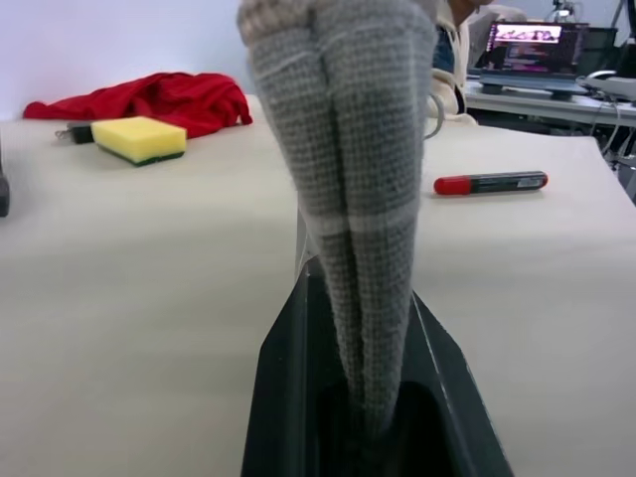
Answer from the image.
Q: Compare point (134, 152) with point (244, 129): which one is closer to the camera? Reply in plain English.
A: Between point (244, 129) and point (134, 152), the nearer to the camera turns out to be point (134, 152).
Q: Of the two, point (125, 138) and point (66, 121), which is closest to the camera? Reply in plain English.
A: In the depth comparison of point (125, 138) and point (66, 121), the closer one is point (125, 138).
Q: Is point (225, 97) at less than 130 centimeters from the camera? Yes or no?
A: Yes
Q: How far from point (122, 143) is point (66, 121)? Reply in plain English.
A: Point (66, 121) and point (122, 143) are 26.5 centimeters apart.
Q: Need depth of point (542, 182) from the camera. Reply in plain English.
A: Relative to the camera, point (542, 182) sits at a depth of 37.8 centimeters.
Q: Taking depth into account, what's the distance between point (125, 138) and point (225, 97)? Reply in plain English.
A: The straight-line distance between point (125, 138) and point (225, 97) is 19.1 centimeters.
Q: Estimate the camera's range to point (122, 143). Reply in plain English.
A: The distance between the lens and point (122, 143) is 40.4 centimeters.
